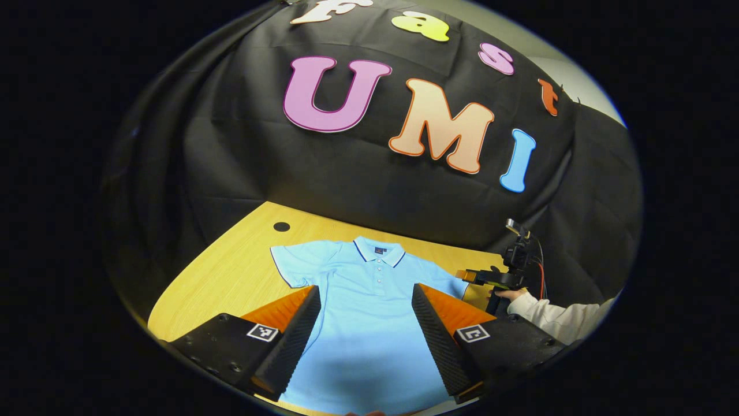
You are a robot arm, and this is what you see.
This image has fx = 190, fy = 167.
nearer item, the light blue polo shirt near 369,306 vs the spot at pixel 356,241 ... The light blue polo shirt near 369,306
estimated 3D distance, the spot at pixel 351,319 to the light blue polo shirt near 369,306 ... 5.5 centimeters
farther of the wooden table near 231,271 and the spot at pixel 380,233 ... The spot at pixel 380,233
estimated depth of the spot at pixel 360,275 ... 42.3 centimeters
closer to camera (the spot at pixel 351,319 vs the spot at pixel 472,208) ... The spot at pixel 351,319
